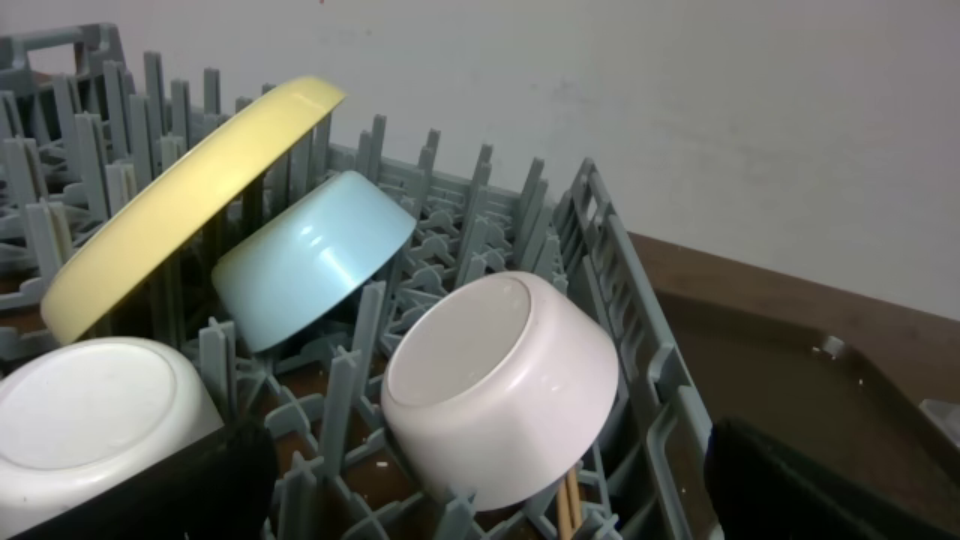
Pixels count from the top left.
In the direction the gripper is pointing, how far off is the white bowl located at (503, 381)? roughly 3.2 inches
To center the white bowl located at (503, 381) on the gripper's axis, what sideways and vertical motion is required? right by 0.3 inches, then down by 2.0 inches
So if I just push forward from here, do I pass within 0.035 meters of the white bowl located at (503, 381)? no
